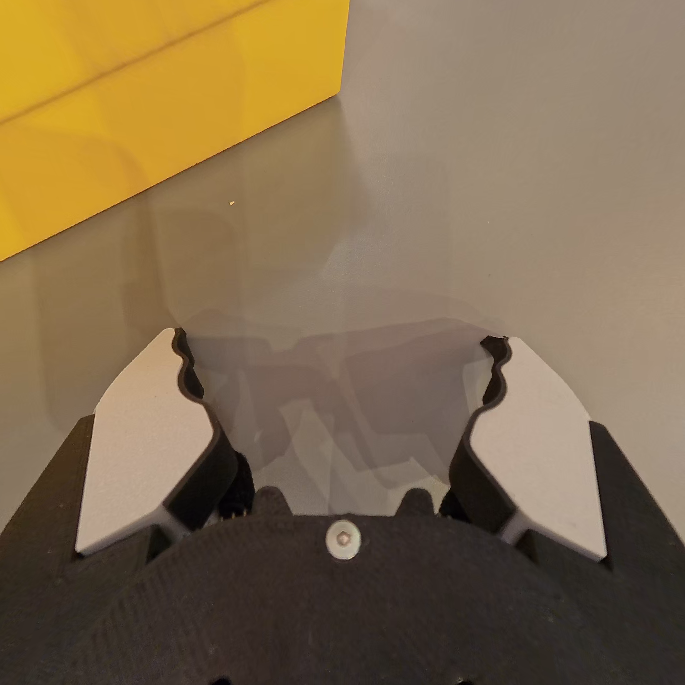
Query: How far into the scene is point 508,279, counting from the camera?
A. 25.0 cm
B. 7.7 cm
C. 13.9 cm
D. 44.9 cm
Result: C. 13.9 cm
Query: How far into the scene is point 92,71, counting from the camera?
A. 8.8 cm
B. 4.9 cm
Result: A. 8.8 cm
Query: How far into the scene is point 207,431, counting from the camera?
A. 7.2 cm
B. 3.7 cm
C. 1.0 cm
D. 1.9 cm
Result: A. 7.2 cm
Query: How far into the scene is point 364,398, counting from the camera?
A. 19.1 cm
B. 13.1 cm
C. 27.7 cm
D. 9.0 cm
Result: B. 13.1 cm
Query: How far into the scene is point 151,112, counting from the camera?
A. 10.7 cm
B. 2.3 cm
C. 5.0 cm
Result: A. 10.7 cm
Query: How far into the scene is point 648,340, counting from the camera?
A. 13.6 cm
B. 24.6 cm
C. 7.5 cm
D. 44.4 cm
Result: A. 13.6 cm
